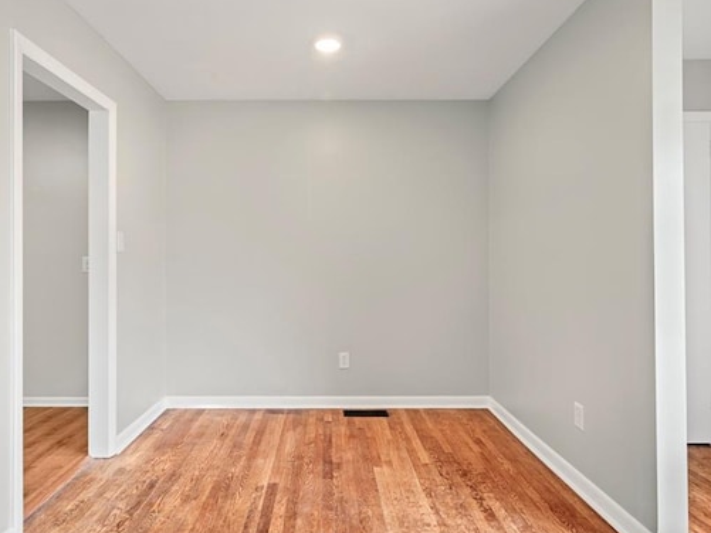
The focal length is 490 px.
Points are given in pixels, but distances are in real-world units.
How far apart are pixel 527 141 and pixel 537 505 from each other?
2.18 m

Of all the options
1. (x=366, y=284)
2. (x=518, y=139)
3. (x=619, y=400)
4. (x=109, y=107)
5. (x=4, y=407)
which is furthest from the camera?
(x=366, y=284)

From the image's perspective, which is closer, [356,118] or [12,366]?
[12,366]

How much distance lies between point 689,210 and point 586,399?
62.3 inches

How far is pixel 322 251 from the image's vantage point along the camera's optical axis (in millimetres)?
4029

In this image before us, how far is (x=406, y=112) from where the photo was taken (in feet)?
13.3

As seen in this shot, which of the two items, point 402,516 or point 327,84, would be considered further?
point 327,84

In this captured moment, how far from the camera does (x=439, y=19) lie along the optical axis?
264cm

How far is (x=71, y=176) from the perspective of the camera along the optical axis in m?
3.96

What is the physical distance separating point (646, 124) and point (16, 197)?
2.61m

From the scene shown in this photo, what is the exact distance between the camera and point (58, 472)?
2.69 metres

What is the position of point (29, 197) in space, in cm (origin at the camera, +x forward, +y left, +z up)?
(395, 275, 58)

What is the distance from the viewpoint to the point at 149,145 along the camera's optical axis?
3591 mm

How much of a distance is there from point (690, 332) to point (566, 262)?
1226mm

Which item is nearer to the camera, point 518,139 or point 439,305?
point 518,139

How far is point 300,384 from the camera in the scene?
4032mm

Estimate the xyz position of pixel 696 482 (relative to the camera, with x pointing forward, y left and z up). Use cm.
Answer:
(276, -182, -116)

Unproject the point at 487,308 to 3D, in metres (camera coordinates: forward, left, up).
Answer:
(4.12, -1.08, -0.34)

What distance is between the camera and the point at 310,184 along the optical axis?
13.2 ft

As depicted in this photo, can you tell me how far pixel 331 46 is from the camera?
115 inches

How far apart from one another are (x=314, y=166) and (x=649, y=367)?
276 cm

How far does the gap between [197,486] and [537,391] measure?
210 cm

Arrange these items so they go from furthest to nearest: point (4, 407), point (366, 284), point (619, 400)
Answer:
point (366, 284)
point (619, 400)
point (4, 407)
